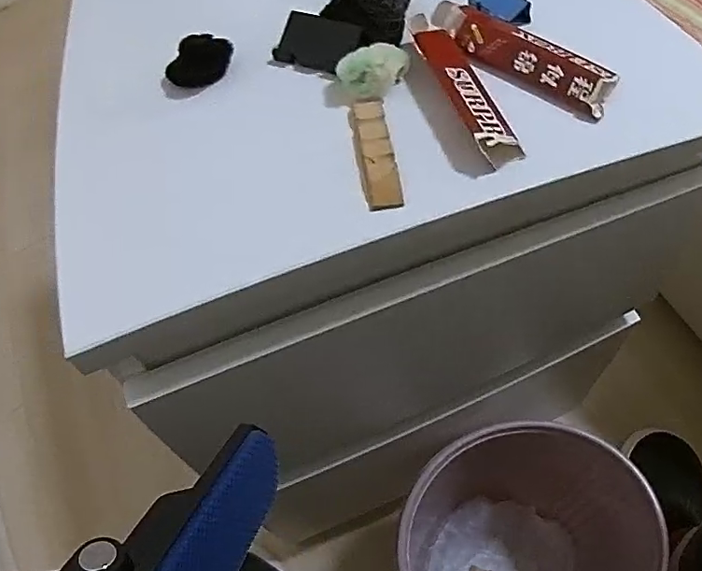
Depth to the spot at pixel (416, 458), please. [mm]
457
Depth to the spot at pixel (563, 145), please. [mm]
219
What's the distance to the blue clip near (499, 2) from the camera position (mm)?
269
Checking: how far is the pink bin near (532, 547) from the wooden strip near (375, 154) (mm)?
489
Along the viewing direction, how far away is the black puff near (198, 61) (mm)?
240
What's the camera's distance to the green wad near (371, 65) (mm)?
226
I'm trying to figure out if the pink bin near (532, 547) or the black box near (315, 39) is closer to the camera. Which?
black box
